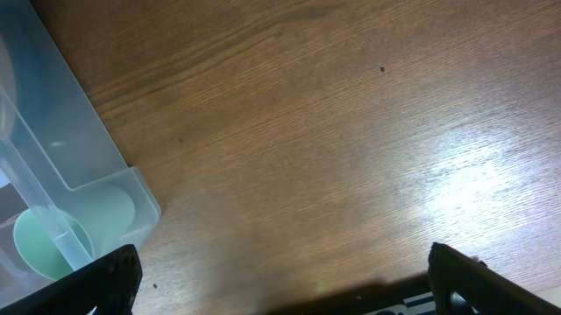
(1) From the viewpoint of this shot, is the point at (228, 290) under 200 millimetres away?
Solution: Nope
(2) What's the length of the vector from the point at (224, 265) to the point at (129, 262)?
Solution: 286 millimetres
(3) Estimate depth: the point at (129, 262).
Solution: 90 millimetres
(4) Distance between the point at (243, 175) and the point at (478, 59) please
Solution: 262 millimetres
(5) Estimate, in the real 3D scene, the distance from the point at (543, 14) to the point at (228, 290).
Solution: 441 millimetres
